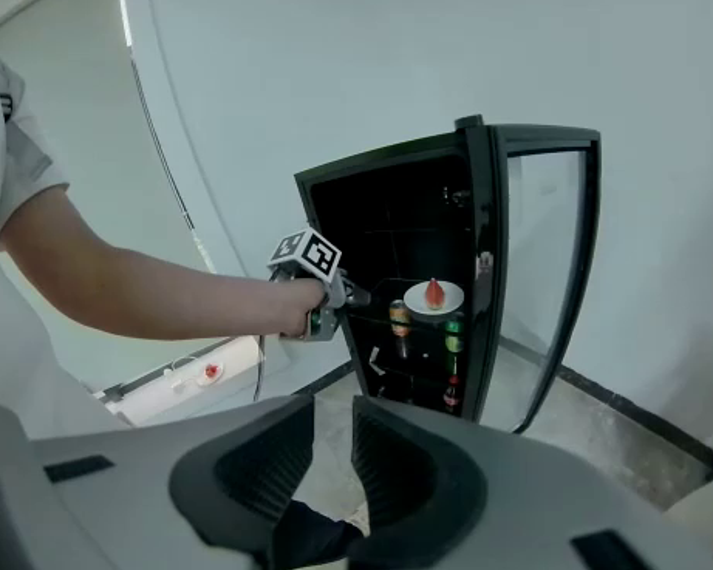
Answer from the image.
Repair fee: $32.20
- How far does the camera sit from the point at (337, 366)?
- approximately 124.7 centimeters
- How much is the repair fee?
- The repair fee is $32.20.
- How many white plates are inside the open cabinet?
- Just one
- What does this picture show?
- A person holds a gripper device with a marker cube by an open black glass-door fridge containing drinks and a plate with a red item on it.
- How far apart are the point at (362, 365) and the point at (337, 366) in real space, point to point?
- approximately 56.1 centimeters
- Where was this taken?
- Indoors, in a room with pale walls
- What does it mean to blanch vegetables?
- Boil briefly, then chill in ice water
- Determine whether the small can near (399, 318) is located at a distance greater than 100 centimeters from the camera. (Y/N)
- N
